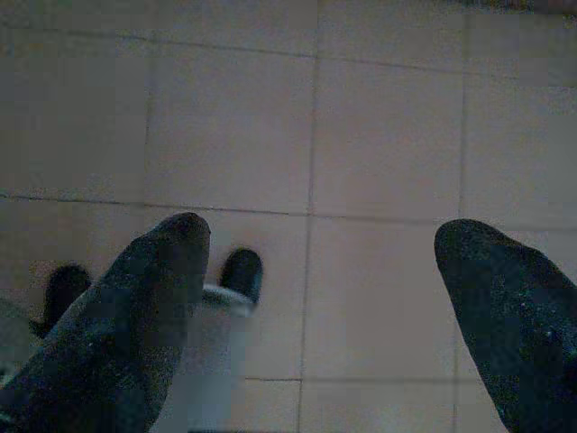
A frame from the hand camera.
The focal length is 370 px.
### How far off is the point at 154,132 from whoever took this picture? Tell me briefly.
I'd estimate 635 millimeters.

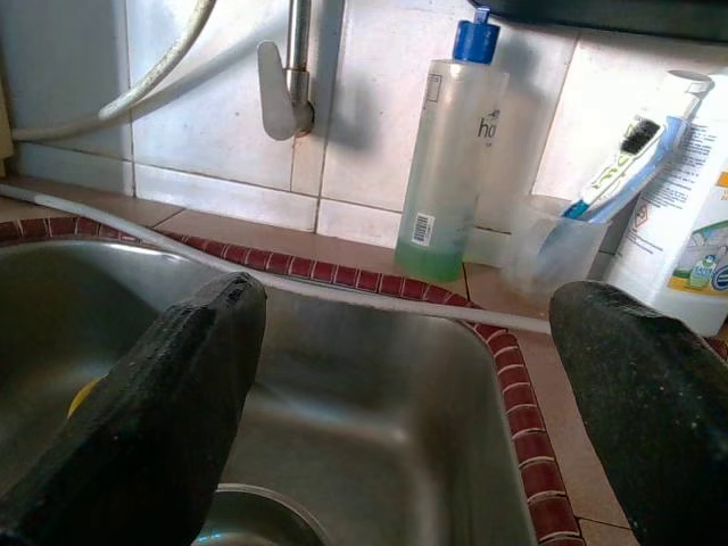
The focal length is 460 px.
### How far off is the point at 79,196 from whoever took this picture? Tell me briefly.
I'd estimate 441 millimeters.

